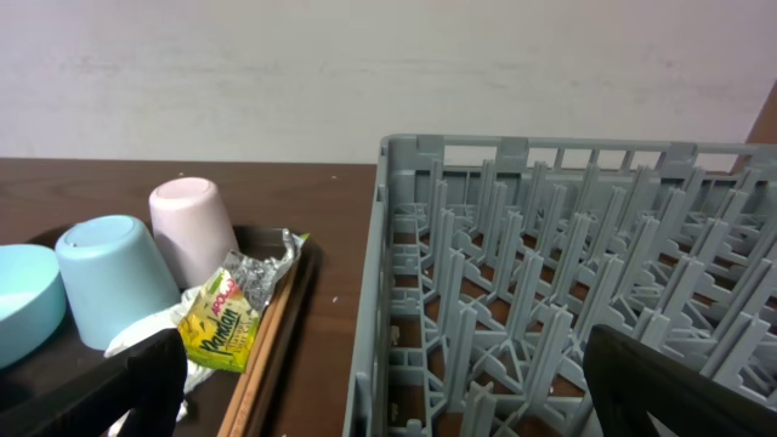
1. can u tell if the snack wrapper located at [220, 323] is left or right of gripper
left
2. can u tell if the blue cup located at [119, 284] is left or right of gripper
left
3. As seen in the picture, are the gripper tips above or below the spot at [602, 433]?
above
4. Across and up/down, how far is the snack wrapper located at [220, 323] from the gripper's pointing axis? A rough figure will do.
13 cm left / 13 cm down
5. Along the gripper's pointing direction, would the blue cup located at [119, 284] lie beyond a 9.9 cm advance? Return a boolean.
true
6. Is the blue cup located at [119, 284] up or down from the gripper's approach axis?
down
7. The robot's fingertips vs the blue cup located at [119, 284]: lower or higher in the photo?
lower
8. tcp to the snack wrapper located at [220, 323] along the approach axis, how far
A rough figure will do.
17 cm
